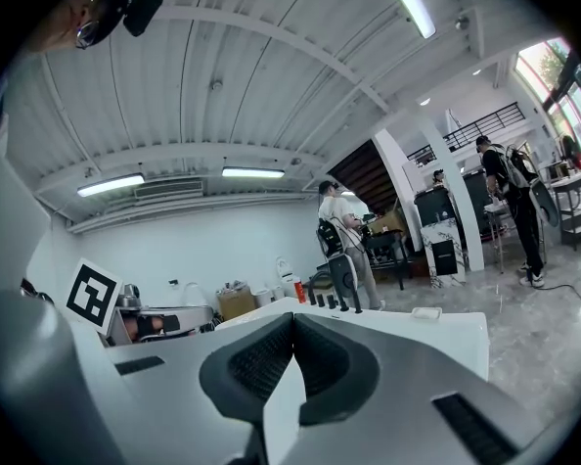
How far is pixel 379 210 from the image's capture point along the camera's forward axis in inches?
244.70

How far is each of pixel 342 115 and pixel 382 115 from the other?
1.113 meters

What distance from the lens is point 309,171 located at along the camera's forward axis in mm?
5745

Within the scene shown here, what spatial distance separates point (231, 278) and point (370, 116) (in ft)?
21.981

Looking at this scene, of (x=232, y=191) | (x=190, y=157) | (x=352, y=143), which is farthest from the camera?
(x=232, y=191)

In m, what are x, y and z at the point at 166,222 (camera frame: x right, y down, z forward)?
(-4.301, -0.357, 4.293)

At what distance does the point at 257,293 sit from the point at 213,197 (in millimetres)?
3499

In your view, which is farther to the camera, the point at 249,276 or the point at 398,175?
the point at 249,276

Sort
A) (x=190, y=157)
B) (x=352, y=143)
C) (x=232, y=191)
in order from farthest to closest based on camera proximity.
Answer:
(x=232, y=191) > (x=352, y=143) > (x=190, y=157)

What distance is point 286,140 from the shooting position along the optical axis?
3783mm

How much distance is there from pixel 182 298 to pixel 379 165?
8.298m

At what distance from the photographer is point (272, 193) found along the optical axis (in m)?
5.760

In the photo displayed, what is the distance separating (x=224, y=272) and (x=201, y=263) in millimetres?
862

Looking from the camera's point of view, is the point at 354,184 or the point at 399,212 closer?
the point at 399,212

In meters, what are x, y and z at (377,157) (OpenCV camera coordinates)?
(3.132, -2.751, 4.615)

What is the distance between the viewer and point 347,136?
3.942 m

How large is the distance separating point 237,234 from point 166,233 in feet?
8.270

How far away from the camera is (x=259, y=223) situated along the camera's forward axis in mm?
5955

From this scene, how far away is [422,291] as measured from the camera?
92.57 inches

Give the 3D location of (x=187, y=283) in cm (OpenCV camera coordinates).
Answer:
(-339.9, 166.2, 416.7)

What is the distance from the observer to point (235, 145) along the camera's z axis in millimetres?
3341

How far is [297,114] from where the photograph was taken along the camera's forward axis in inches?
116.27

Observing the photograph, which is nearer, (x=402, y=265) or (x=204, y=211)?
(x=402, y=265)
